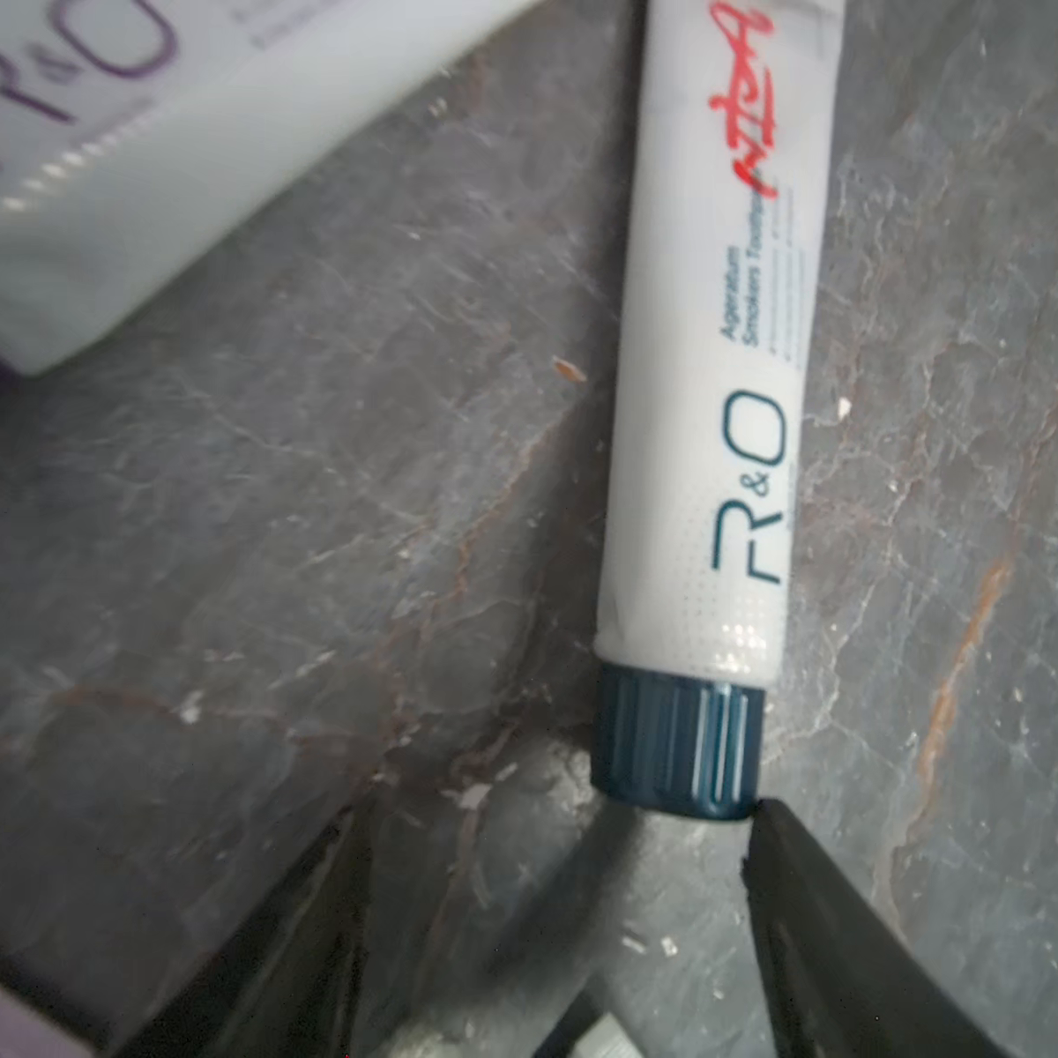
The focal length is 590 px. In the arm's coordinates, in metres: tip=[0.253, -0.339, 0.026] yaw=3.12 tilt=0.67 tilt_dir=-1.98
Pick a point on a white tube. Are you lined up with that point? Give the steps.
White tube: pixel (44, 148)
Spot straight below the gripper: (533, 826)
Offset right in the picture ≈ -0.069 m
Offset up in the picture ≈ 0.088 m
Picture right, in the arm's axes = (cos(yaw), sin(yaw)) = (cos(3.12), sin(3.12)) = (-1.000, 0.022)
Picture up, in the arm's axes = (-sin(yaw), cos(yaw)) = (-0.022, -1.000)
Move = offset right * picture right + offset up * picture up = -0.069 * (-1.000, 0.022) + 0.088 * (-0.022, -1.000) = (0.067, -0.090) m
New position = tip + move = (0.253, -0.339) + (0.067, -0.090) = (0.320, -0.429) m
Length of the move = sqrt(0.067^2 + (-0.090)^2) = 0.112 m
Lined up (within 0.02 m)? 0.112 >= 0.02, so no
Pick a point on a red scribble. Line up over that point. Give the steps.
Red scribble: pixel (749, 104)
Spot straight below the gripper: (533, 826)
Offset right in the picture ≈ 0.034 m
Offset up in the picture ≈ 0.123 m
Picture right, in the arm's axes = (cos(yaw), sin(yaw)) = (cos(3.12), sin(3.12)) = (-1.000, 0.022)
Picture up, in the arm's axes = (-sin(yaw), cos(yaw)) = (-0.022, -1.000)
Move = offset right * picture right + offset up * picture up = 0.034 * (-1.000, 0.022) + 0.123 * (-0.022, -1.000) = (-0.037, -0.122) m
New position = tip + move = (0.253, -0.339) + (-0.037, -0.122) = (0.216, -0.461) m
Length of the move = sqrt((-0.037)^2 + (-0.122)^2) = 0.127 m
Lined up already (within 0.02 m)? 0.127 >= 0.02, so no
